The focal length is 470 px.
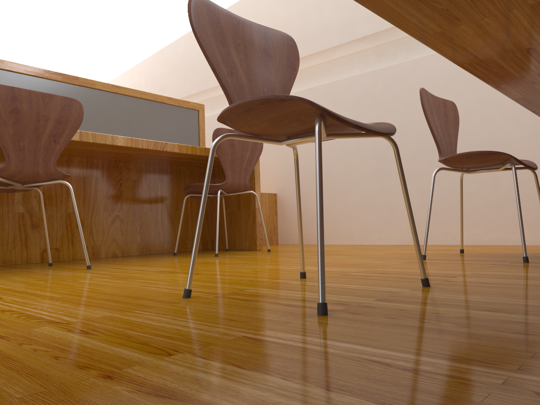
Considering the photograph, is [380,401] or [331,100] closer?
[380,401]

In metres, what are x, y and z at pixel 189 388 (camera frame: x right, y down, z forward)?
(-0.08, 0.17, 0.44)

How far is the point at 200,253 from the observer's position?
275cm

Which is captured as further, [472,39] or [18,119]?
[18,119]

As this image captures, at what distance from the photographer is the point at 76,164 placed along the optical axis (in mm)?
2549

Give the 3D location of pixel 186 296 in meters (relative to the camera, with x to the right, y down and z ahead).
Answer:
(-0.18, 0.20, 1.01)

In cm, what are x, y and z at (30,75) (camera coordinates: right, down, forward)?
(-125, -66, 243)

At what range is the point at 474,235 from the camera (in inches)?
109

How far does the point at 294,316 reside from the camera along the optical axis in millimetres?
768

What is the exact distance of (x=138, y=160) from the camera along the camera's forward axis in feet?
8.99

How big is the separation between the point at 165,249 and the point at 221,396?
261 centimetres

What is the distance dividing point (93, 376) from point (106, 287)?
80 cm

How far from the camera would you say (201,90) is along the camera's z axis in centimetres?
450

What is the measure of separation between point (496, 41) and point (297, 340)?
2.87ft

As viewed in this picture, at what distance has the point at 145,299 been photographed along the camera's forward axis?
3.32 ft

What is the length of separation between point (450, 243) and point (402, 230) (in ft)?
1.07

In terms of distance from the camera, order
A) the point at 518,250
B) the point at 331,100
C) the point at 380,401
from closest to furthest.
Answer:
the point at 380,401, the point at 518,250, the point at 331,100

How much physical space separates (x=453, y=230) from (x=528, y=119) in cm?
75

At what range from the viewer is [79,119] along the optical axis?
1895mm

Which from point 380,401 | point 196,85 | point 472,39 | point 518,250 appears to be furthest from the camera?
point 196,85

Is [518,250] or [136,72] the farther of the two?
[136,72]

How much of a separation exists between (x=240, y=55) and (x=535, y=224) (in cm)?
213

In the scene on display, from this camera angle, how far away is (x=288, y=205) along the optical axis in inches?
147
